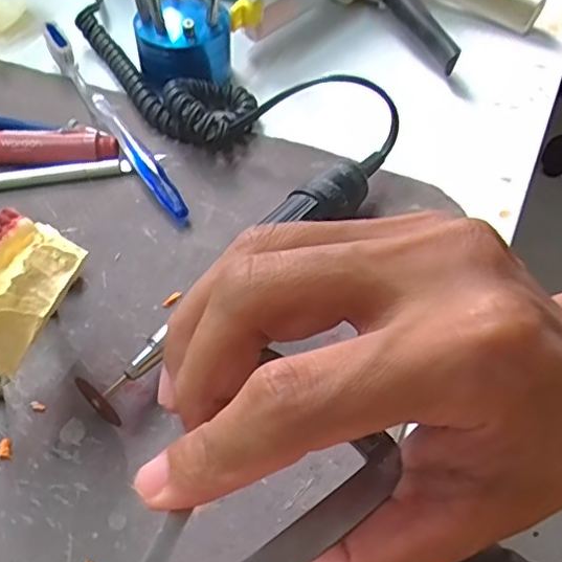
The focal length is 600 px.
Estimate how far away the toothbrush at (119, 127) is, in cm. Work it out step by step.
Edges: (44, 27), (187, 224)
Physical size across the view ≈ 14.3 cm
Size in the image = √((187 - 44)² + (224 - 27)²) = 243 px
Distance from the camera = focal length × physical size / size in the image = 600 × 14.3 / 243 = 35.3 cm
